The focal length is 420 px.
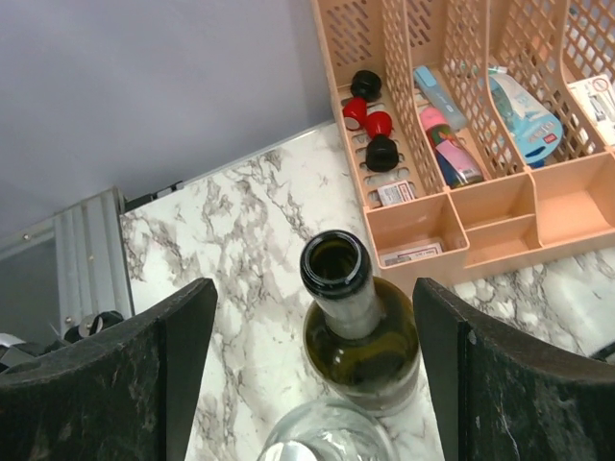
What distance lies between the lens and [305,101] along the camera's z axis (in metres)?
0.593

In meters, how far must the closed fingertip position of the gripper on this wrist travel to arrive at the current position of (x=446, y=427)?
0.063

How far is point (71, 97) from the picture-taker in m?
0.483

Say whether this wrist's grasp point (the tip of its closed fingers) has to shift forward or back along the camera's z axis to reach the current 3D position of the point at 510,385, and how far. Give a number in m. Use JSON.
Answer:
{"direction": "back", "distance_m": 0.081}

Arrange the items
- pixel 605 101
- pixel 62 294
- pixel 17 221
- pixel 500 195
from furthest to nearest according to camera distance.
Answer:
pixel 17 221 > pixel 62 294 > pixel 605 101 > pixel 500 195

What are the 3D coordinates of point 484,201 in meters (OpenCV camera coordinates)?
(0.178, -0.029, 0.408)

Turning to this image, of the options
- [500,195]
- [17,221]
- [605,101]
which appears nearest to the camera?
[500,195]

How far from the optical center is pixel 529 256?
40.6 centimetres

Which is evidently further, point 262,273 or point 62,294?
point 62,294

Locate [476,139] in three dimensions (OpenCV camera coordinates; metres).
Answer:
(0.208, -0.112, 0.503)

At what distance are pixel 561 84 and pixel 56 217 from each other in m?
0.665

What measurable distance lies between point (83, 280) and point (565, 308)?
56.4cm

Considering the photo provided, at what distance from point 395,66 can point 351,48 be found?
0.075 meters

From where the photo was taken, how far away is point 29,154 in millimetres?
522

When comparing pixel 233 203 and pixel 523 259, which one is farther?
pixel 233 203

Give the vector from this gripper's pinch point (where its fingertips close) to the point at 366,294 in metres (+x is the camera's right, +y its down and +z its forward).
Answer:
(0.021, 0.006, 0.021)

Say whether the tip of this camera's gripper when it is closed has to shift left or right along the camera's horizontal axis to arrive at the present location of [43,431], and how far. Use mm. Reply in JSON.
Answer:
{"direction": "left", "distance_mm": 42}

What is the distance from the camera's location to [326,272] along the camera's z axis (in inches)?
6.62

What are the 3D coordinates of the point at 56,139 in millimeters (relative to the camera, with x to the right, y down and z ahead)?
(-303, -110, 518)

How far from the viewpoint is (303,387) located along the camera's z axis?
42.5cm

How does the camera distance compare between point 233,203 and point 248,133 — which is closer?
point 233,203

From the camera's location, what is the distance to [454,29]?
500 millimetres

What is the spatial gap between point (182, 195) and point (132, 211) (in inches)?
2.88

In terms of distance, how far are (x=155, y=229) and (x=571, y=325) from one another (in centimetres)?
50.1

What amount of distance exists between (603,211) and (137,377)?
1.541ft

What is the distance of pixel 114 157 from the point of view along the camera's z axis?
1.850 feet

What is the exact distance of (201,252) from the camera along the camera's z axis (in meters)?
0.531
